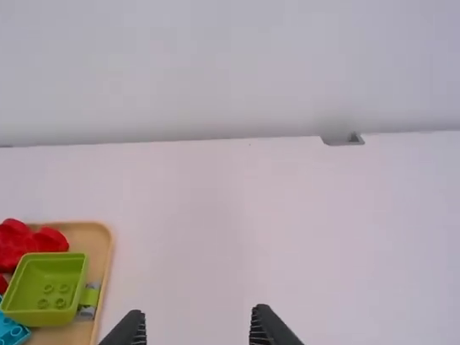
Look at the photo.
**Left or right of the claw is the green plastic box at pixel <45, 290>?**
Left.

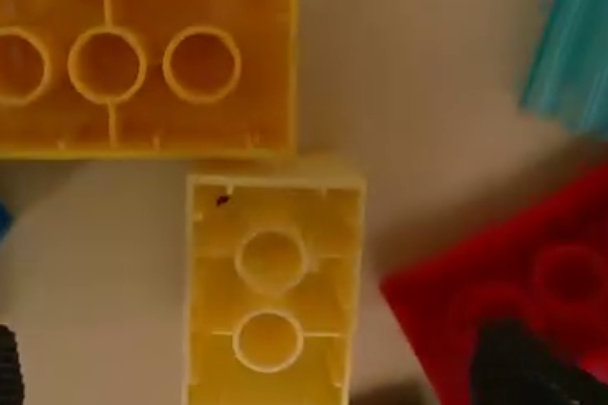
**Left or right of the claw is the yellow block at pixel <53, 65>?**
Left.

